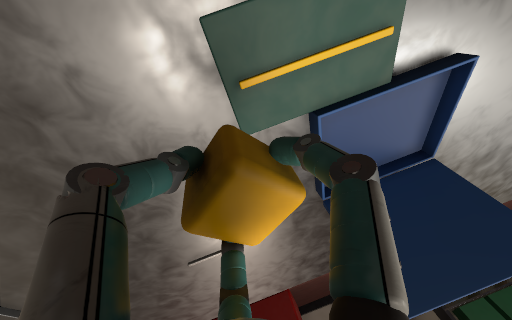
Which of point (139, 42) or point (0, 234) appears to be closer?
point (139, 42)

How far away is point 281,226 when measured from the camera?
516mm

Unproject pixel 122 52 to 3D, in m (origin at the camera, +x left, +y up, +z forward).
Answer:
(0.154, 0.124, 0.217)

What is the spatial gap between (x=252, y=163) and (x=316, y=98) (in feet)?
0.79

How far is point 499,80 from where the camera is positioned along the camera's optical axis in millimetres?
390

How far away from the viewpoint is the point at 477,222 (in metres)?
0.33

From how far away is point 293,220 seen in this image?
1.681ft

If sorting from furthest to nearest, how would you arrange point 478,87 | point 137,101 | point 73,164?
point 478,87
point 73,164
point 137,101

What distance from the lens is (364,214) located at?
0.06 m

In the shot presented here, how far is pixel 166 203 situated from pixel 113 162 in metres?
0.12

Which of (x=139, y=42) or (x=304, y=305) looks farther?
(x=304, y=305)

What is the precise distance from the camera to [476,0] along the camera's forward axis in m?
0.28

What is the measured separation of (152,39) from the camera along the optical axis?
0.709ft

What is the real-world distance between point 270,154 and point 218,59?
6.65 inches

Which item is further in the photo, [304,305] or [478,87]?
[304,305]

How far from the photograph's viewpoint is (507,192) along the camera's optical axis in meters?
0.78

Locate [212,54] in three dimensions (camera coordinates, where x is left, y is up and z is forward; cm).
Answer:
(5.2, 12.7, 22.5)

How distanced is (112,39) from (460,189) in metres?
0.62

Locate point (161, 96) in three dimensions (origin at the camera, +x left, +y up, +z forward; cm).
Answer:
(12.8, 8.6, 25.3)

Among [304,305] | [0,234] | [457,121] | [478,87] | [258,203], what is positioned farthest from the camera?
[304,305]

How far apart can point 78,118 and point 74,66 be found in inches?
2.60

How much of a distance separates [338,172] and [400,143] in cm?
45.4

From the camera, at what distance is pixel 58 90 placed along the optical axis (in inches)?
8.77
